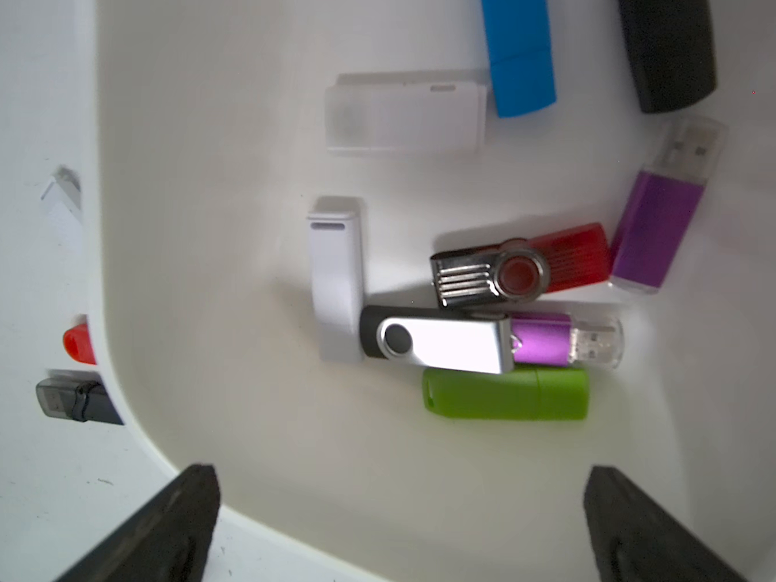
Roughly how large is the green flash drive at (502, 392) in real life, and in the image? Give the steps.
True span ≈ 5.7 cm
Opposite edges: (423, 392), (588, 392)
Span in the image = 588 - 423 = 165 px
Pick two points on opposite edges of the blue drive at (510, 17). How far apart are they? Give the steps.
True span ≈ 1.7 cm
Opposite edges: (484, 21), (547, 13)
Span in the image = sqrt((547 - 484)^2 + (21 - 13)^2) = 64 px
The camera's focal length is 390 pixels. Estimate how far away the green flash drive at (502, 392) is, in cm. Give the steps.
Distance from the camera = focal length * true span / span in the image = 390 * 5.7 / 165 = 13.5 cm
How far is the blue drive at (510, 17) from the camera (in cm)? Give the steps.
Distance from the camera = focal length * true span / span in the image = 390 * 1.7 / 64 = 10.4 cm
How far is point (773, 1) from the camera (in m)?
0.101
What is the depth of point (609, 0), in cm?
10.8
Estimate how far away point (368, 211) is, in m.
0.139
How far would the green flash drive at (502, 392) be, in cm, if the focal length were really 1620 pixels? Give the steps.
Distance from the camera = focal length * true span / span in the image = 1620 * 5.7 / 165 = 56.0 cm
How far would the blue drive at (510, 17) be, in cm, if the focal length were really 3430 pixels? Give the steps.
Distance from the camera = focal length * true span / span in the image = 3430 * 1.7 / 64 = 91.1 cm
